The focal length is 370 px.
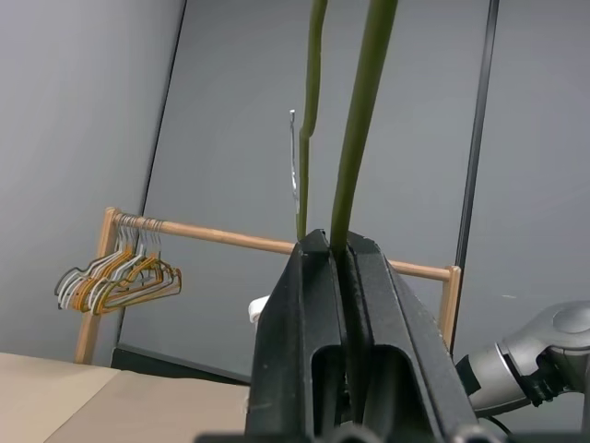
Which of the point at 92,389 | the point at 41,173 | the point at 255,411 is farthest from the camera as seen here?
the point at 41,173

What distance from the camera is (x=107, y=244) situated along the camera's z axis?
0.772 m

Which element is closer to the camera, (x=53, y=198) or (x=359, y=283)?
(x=359, y=283)

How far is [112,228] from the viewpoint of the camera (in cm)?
77.7

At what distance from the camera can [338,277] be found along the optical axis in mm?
79

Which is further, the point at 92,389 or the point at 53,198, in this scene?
the point at 53,198

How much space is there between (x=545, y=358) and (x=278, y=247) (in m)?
0.513

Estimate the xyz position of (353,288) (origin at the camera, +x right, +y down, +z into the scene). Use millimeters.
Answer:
(11, 13, 71)

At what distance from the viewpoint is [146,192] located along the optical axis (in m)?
1.427

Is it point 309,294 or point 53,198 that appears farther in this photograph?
point 53,198

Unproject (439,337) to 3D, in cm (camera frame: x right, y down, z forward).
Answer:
(2.6, 2.0, 6.5)

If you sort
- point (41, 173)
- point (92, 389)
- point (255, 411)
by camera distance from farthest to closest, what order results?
point (41, 173)
point (92, 389)
point (255, 411)

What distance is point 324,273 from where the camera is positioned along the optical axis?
0.074 meters

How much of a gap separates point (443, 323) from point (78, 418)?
66.4 centimetres

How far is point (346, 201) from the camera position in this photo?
0.080m

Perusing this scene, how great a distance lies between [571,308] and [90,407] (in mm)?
679

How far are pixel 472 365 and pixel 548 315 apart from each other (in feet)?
0.312

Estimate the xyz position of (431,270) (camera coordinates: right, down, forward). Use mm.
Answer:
(281, 95, 742)

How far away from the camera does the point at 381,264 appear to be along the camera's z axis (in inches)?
2.98

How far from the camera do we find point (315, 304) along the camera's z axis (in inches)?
2.63

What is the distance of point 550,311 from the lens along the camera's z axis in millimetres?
378

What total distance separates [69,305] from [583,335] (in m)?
0.752

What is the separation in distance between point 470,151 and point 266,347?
4.483 ft
